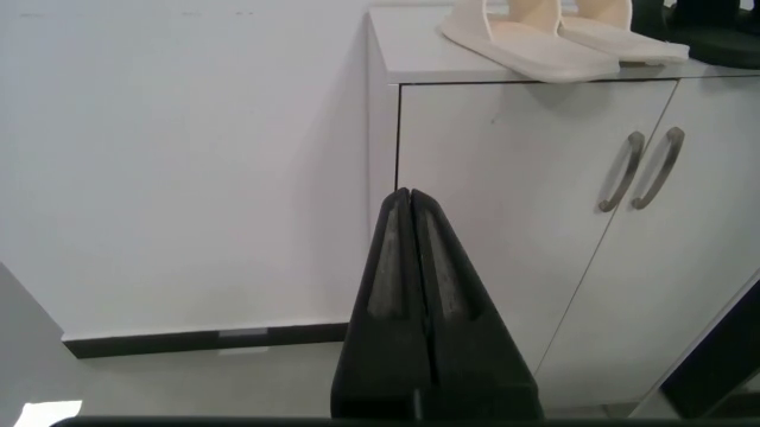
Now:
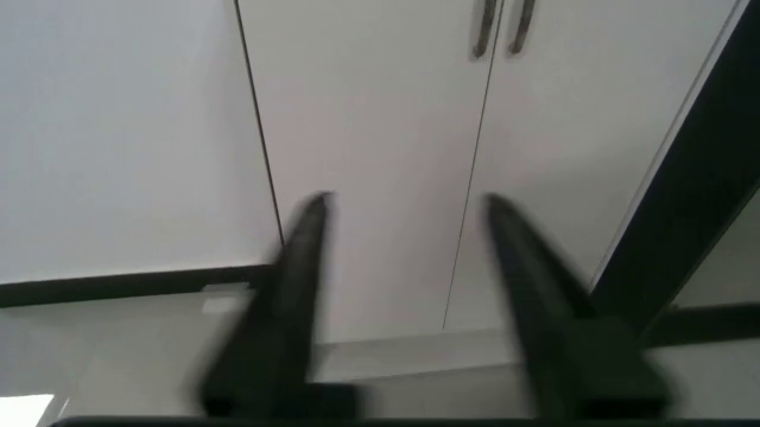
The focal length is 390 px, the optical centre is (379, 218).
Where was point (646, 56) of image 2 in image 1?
out of view
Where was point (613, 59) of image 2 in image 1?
out of view
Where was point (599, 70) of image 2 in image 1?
out of view
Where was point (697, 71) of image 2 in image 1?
out of view
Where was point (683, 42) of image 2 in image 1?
out of view
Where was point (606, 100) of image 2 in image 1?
out of view
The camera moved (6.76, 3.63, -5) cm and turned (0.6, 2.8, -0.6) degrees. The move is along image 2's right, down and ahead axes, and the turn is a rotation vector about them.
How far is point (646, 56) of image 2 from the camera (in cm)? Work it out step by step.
Same point in image 1: out of view, so can't triangulate
Depth ≈ 29.1 cm
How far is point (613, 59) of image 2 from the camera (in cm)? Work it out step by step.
Same point in image 1: out of view, so can't triangulate
Depth ≈ 28.6 cm
